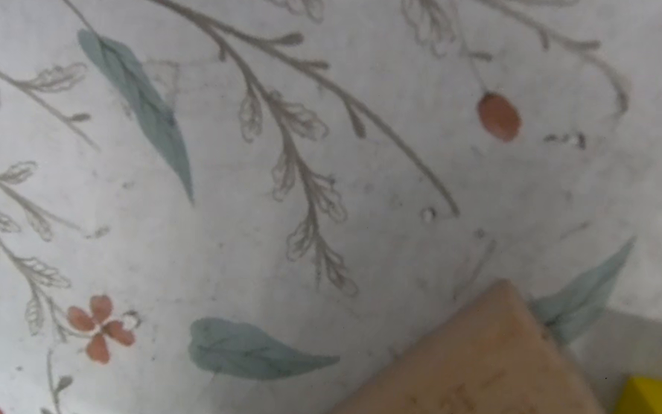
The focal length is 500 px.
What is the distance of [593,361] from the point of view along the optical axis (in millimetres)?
86

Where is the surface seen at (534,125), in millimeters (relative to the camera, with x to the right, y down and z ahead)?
(33, -12, 81)

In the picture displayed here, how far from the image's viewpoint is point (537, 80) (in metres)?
0.079

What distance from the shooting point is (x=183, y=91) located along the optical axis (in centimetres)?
9.3

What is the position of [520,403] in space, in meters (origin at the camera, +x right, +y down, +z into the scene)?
(0.030, 0.029, 0.077)

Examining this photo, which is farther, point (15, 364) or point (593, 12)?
point (15, 364)

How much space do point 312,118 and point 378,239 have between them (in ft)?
0.076

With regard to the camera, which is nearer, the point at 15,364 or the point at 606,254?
the point at 606,254

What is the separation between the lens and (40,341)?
0.111m

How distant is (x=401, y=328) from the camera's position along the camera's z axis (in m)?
0.092

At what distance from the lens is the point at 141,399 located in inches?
4.26

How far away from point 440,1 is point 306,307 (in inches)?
2.17

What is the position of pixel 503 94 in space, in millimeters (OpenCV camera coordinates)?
(28, -17, 81)

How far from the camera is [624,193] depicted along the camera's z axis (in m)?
0.079

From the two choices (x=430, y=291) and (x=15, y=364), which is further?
(x=15, y=364)

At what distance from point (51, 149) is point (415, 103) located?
0.072 meters

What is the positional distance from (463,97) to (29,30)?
8.1 cm

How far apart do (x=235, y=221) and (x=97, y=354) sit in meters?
0.044

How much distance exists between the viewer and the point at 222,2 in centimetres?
8.8

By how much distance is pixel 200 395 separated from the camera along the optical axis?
0.105 m

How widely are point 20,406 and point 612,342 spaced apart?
12.7 centimetres
